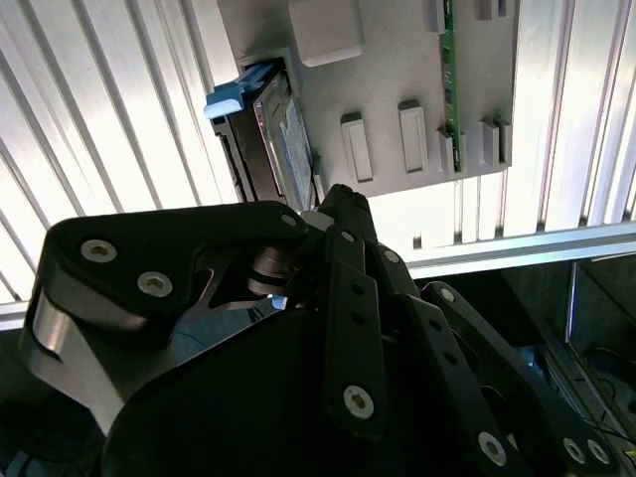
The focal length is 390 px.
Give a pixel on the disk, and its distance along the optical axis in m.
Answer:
(275,139), 0.201 m

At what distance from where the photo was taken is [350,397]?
0.217 feet

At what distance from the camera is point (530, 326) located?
112.6 cm

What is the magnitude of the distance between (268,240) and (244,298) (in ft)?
0.07

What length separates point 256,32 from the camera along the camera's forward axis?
0.29 m

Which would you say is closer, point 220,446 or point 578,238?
point 220,446

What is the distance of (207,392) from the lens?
0.07m

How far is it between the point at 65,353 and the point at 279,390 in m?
0.04

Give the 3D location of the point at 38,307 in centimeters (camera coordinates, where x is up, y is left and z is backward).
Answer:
(-1.4, 5.5, -7.6)

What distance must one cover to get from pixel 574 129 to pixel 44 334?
38.6 centimetres

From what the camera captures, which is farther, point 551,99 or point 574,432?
point 551,99

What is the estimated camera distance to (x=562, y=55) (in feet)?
0.98

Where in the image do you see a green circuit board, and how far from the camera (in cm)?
(447,70), 28.8 cm

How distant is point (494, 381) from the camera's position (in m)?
0.10

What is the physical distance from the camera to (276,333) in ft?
0.27

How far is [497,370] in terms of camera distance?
0.10 m

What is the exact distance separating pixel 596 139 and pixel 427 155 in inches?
5.75

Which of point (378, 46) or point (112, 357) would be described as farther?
point (378, 46)

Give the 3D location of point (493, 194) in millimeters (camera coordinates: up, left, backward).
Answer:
(39, -163, -361)
